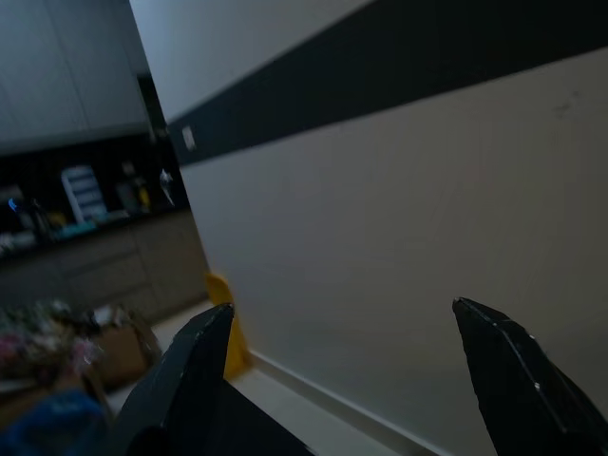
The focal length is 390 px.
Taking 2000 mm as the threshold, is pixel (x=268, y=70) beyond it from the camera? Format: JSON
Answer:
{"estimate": false}
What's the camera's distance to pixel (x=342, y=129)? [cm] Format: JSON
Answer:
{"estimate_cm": 94.3}
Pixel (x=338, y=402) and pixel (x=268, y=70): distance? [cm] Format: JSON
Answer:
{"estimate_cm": 109.9}
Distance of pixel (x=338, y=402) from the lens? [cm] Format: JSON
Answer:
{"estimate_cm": 133.5}
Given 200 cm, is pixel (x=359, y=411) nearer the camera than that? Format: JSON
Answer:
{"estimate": true}
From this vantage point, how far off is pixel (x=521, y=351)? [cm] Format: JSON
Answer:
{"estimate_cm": 8.3}
